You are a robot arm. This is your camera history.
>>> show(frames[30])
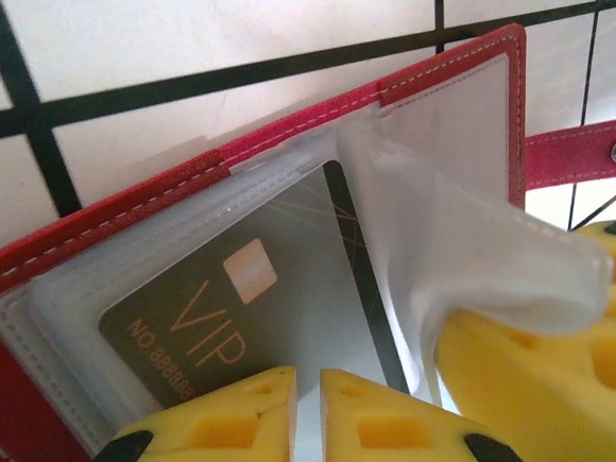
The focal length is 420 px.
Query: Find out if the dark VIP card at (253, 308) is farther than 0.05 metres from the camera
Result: yes
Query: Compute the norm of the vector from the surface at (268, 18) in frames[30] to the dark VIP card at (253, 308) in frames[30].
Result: Straight line: 0.059 metres.
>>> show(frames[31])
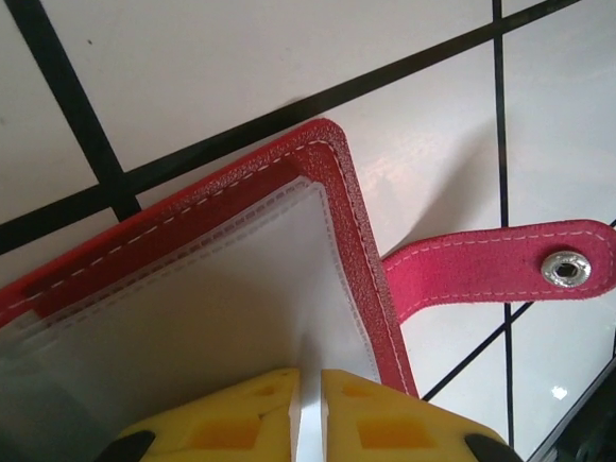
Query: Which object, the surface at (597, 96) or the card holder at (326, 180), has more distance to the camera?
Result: The surface at (597, 96) is farther.
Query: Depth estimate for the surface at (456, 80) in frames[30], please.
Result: I'd say 0.118 metres.
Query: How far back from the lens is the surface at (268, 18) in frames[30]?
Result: It's roughly 0.083 metres from the lens.
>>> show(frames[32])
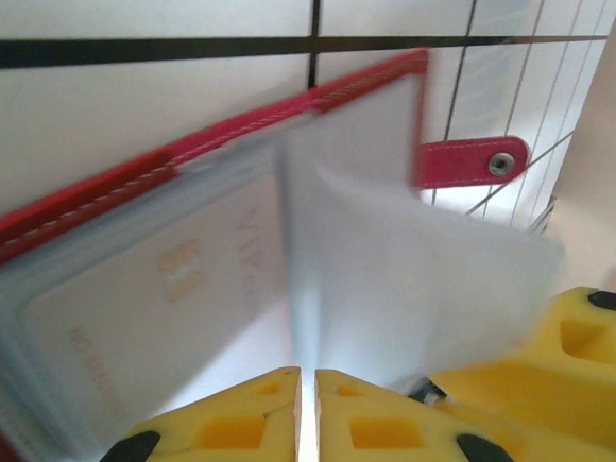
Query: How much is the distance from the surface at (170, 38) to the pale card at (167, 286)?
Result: Somewhere around 0.047 metres.
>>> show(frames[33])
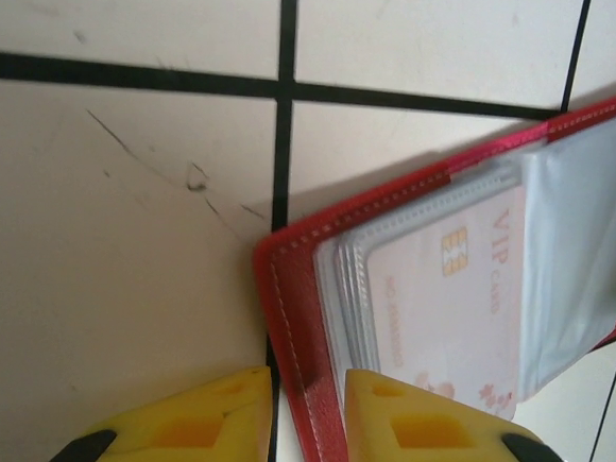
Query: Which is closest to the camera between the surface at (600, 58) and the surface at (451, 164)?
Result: Closer: the surface at (451, 164)
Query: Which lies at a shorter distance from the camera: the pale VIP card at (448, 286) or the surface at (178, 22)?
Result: The surface at (178, 22) sits closer.
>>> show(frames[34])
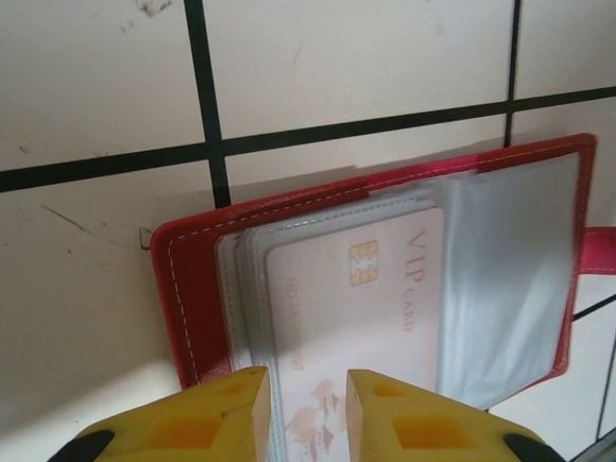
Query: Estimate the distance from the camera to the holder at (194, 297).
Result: It's 0.094 metres away.
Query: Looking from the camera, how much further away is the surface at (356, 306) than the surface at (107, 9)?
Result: Approximately 0.025 metres.
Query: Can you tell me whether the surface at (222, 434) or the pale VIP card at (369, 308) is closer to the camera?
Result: The surface at (222, 434), it seems.
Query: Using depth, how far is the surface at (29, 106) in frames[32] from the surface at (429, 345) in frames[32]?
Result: Looks like 0.098 metres.
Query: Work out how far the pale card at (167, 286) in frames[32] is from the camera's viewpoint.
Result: I'd say 0.085 metres.
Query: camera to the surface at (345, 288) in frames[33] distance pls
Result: About 0.095 metres.
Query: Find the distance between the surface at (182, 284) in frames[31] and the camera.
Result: About 0.073 metres from the camera.
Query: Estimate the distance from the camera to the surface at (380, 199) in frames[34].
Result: About 0.105 metres from the camera.
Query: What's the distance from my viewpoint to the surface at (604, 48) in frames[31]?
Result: 0.141 metres, roughly.
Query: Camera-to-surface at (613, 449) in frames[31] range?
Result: That's 0.262 metres.
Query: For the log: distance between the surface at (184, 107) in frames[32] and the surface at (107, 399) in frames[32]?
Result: It comes to 0.060 metres.
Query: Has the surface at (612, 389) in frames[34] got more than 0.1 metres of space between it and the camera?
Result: yes
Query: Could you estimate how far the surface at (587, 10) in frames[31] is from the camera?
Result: It's about 0.129 metres away.
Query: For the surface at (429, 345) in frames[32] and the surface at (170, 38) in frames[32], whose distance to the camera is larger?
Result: The surface at (429, 345) in frames[32] is deeper.
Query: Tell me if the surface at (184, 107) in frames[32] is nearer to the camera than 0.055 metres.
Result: no
